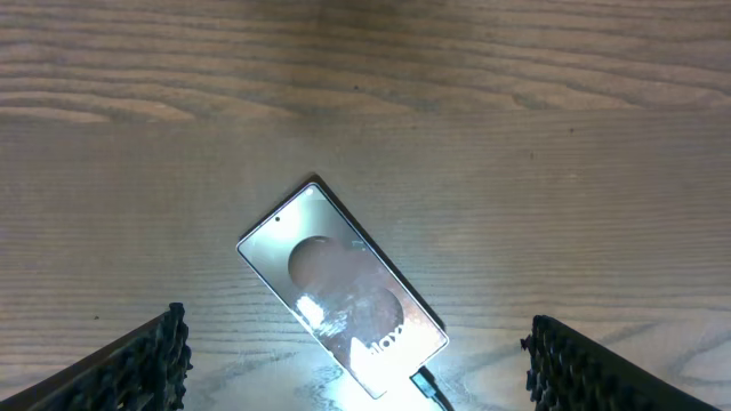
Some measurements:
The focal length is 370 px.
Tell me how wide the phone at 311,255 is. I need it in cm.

8.0

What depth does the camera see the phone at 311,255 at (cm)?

27.3

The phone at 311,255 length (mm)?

163

